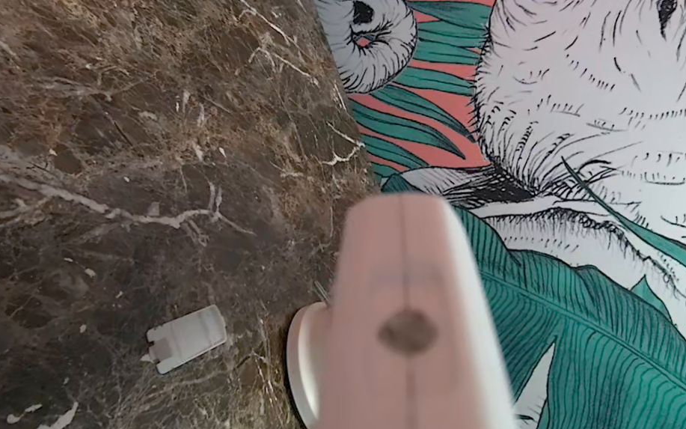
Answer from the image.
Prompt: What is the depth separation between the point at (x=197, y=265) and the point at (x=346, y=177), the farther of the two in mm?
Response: 297 millimetres

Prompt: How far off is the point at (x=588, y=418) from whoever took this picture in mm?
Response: 732 millimetres

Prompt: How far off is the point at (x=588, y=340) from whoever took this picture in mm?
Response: 723 millimetres

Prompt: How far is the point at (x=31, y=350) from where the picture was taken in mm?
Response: 254 millimetres

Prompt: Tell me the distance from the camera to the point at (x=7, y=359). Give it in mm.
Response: 244 millimetres

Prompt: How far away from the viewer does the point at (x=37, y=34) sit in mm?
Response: 318 millimetres

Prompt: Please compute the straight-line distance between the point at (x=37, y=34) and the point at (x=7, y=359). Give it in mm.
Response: 176 millimetres

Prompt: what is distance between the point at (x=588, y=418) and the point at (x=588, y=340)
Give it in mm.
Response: 115 millimetres

